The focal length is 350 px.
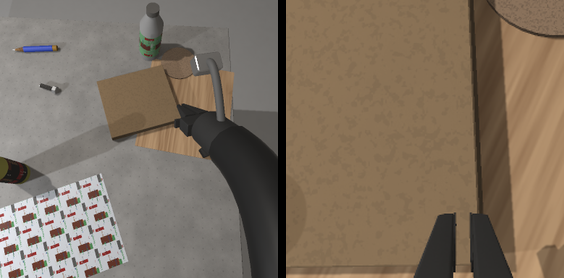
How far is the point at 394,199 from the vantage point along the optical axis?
17.7cm

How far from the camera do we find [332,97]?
0.194 meters

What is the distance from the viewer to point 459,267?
0.189 metres

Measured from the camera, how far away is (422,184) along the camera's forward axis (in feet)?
0.573

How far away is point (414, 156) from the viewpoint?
0.178 metres

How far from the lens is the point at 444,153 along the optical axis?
0.571 ft

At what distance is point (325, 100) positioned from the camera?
19.4cm

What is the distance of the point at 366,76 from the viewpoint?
0.191 metres

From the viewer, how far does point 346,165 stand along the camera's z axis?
186 mm
